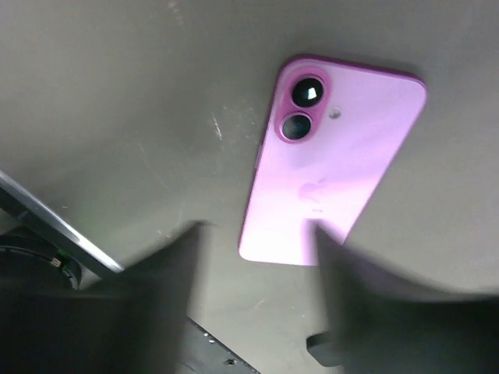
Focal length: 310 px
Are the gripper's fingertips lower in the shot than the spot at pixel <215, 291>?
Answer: no
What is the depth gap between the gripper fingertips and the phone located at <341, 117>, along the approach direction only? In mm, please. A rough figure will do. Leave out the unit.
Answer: 39
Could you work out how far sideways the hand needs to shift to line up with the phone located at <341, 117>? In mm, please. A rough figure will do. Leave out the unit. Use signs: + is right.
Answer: +41
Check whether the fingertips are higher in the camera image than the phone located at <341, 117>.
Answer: no
